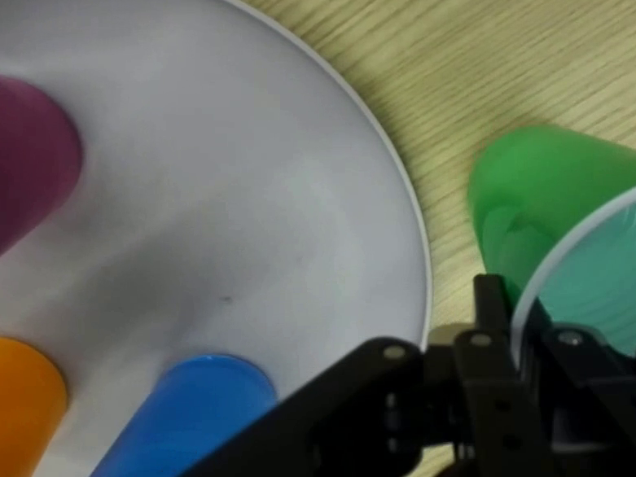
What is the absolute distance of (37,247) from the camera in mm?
270

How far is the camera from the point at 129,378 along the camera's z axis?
0.290 meters

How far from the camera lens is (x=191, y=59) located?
0.243m

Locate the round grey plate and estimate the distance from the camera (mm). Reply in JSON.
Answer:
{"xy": [254, 167], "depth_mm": 256}

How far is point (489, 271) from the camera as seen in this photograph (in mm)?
183

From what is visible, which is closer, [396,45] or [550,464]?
[550,464]

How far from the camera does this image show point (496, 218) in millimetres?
188

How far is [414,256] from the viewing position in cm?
26.5

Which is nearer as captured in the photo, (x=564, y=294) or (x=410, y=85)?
(x=564, y=294)

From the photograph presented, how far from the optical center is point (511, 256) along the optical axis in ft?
0.507

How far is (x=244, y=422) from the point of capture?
23.7 cm

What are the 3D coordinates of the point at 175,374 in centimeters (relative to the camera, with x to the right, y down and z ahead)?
(-6.2, 6.0, 27.1)

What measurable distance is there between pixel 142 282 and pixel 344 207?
9.6cm

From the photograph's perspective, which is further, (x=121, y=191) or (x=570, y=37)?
(x=121, y=191)

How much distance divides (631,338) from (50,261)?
0.234m

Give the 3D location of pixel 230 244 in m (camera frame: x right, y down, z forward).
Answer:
(-0.038, 0.003, 0.267)

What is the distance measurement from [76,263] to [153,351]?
5.2cm

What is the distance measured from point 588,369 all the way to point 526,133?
0.141m
